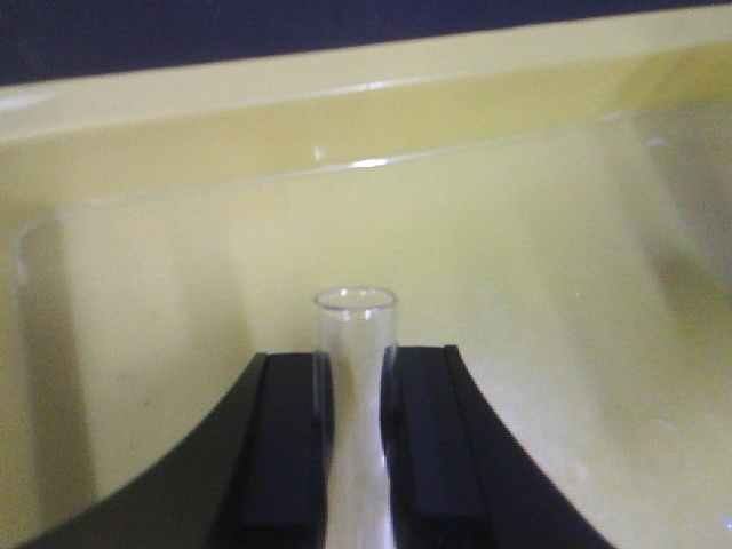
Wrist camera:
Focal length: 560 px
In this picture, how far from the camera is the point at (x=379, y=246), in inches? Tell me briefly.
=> From where the picture was taken, the point at (x=379, y=246) is about 7.3 inches away.
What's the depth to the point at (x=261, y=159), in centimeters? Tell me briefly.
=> The distance between the lens and the point at (x=261, y=159) is 17.8 centimeters.
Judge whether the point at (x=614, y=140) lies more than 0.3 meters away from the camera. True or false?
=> False
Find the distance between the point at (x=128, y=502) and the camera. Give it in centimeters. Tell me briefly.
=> The point at (x=128, y=502) lies at roughly 6.5 centimeters from the camera.
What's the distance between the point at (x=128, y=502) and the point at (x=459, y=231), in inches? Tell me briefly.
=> Measured in 3D, the distance from the point at (x=128, y=502) to the point at (x=459, y=231) is 5.8 inches.
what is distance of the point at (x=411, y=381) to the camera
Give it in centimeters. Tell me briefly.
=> From the viewpoint of this photo, the point at (x=411, y=381) is 9.5 centimeters away.
